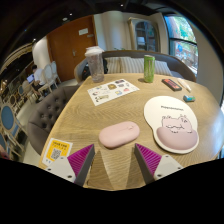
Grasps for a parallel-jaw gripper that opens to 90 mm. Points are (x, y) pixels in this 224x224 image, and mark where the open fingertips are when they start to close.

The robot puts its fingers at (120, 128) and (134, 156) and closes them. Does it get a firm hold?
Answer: No

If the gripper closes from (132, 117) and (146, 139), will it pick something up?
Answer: No

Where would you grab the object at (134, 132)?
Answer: [[114, 123], [125, 147]]

